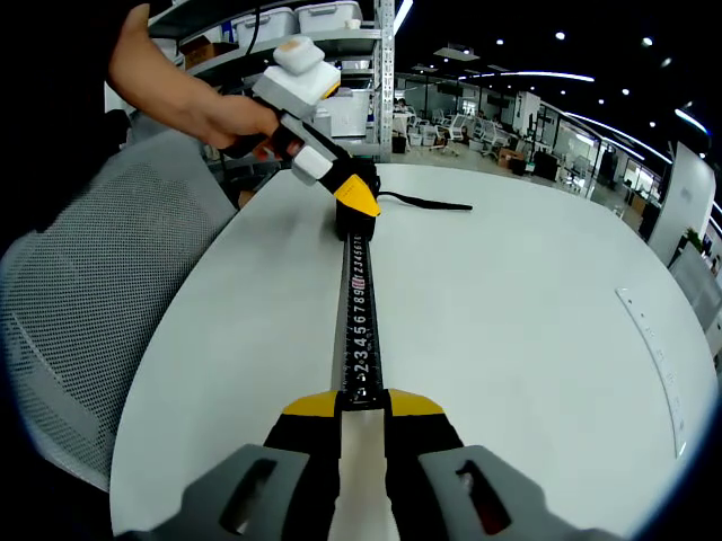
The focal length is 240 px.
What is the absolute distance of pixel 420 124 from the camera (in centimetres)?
383.7

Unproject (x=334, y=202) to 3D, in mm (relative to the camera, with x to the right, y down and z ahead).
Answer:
(-48, -120, 361)

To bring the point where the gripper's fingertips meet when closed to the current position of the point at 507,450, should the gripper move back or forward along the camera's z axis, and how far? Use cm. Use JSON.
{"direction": "back", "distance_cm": 2.1}

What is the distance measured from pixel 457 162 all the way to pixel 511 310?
391.0 cm

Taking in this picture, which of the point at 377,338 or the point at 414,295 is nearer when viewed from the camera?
the point at 377,338

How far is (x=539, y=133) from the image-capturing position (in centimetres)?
342.1

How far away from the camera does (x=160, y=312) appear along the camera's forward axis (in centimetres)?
20.6

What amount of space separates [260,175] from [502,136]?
456.1 centimetres

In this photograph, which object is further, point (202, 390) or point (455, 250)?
point (455, 250)

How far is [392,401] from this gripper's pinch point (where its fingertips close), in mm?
37

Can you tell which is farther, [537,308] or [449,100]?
[449,100]

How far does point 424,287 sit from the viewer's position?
217mm

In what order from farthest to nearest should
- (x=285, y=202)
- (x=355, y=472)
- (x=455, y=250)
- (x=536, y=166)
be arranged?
(x=536, y=166)
(x=285, y=202)
(x=455, y=250)
(x=355, y=472)

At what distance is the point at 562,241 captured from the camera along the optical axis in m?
0.298

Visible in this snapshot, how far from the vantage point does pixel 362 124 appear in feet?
3.316

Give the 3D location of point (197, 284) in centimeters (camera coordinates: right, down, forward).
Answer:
(-18.6, 0.6, 22.1)

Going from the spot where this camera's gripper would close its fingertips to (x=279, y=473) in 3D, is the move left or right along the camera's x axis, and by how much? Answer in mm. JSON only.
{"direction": "left", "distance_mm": 27}

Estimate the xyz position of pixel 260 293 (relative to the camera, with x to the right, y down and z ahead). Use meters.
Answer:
(-0.100, 0.014, 0.212)

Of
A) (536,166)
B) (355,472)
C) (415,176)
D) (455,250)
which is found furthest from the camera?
(536,166)

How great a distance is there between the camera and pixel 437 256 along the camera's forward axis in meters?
0.254

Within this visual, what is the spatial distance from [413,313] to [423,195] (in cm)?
26.5

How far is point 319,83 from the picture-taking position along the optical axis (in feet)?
0.566

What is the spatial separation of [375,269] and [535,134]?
565.3cm

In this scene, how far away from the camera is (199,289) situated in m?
0.215

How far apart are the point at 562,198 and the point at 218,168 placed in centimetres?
138.5

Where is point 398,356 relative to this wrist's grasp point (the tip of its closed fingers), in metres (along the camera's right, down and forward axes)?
(0.020, -0.006, 0.040)

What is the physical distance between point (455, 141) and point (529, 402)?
5420 millimetres
